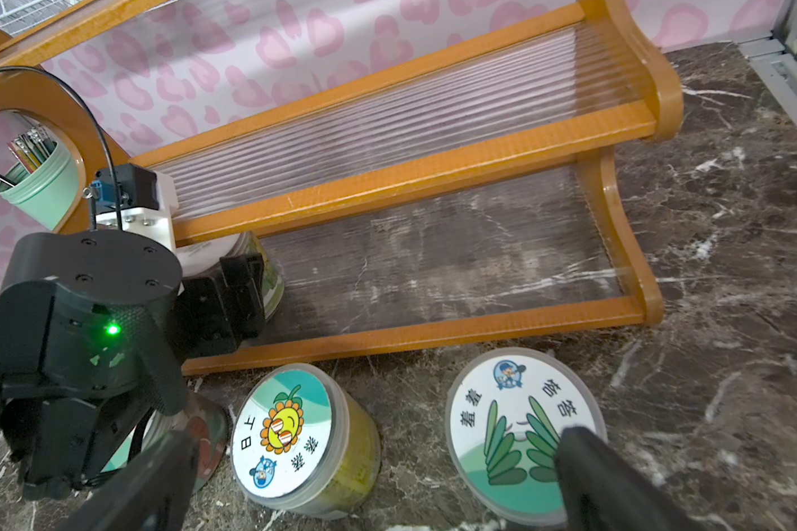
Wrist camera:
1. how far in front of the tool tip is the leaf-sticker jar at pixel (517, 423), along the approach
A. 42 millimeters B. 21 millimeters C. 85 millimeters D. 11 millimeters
C. 85 millimeters
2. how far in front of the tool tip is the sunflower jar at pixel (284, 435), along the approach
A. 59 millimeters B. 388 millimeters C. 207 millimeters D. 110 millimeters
D. 110 millimeters
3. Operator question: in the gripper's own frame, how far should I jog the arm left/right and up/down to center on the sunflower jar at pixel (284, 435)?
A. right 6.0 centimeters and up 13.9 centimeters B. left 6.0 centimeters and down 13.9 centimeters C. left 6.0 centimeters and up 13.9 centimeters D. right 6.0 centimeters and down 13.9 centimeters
B. left 6.0 centimeters and down 13.9 centimeters
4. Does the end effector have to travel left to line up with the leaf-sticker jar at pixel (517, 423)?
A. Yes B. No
B. No
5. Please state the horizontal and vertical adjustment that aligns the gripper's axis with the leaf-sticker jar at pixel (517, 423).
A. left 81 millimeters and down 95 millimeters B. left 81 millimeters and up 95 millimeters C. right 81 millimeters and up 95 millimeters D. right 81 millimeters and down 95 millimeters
D. right 81 millimeters and down 95 millimeters
